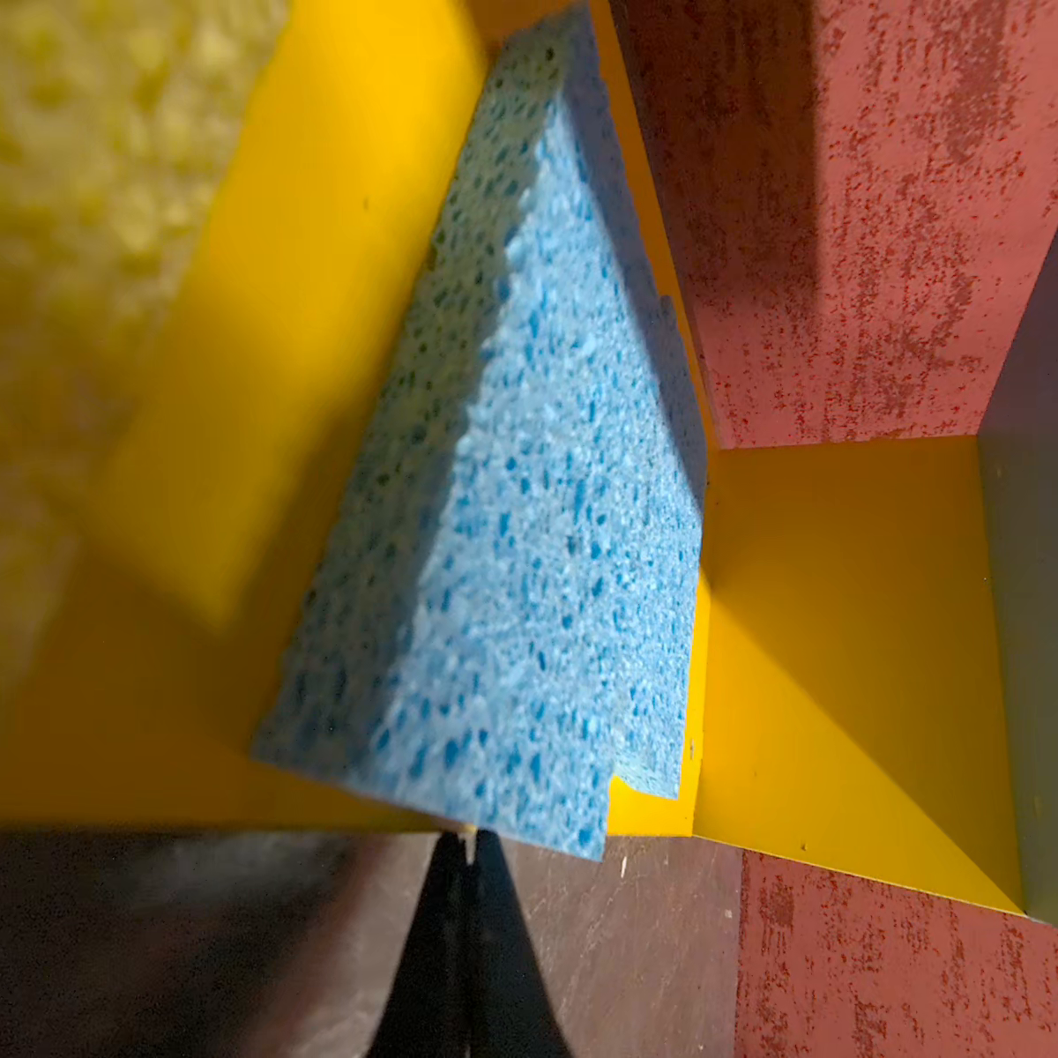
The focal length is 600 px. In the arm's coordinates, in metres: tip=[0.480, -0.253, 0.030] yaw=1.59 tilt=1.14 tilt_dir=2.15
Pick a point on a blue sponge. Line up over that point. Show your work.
Blue sponge: at (488, 659)
Going straight down, the gripper lands at: (397, 841)
Offset right in the image ≈ -0.016 m (measured parallel to the ground, though from here the point appears right of the landing spot)
Offset up in the image ≈ 0.033 m
Image right, in the arm's axes = (cos(yaw), sin(yaw)) = (cos(1.59), sin(1.59)) = (-0.019, 1.000)
Image up, in the arm's axes = (-sin(yaw), cos(yaw)) = (-1.000, -0.019)
Move = offset right · image right + offset up · image up = -0.016 · (-0.019, 1.000) + 0.033 · (-1.000, -0.019) = (-0.033, -0.017) m
New position = tip + move = (0.480, -0.253) + (-0.033, -0.017) = (0.447, -0.270) m
Length of the move = √((-0.033)² + (-0.017)²) = 0.037 m
Lined up already (within 0.02 m)? 0.037 ≥ 0.02, so no
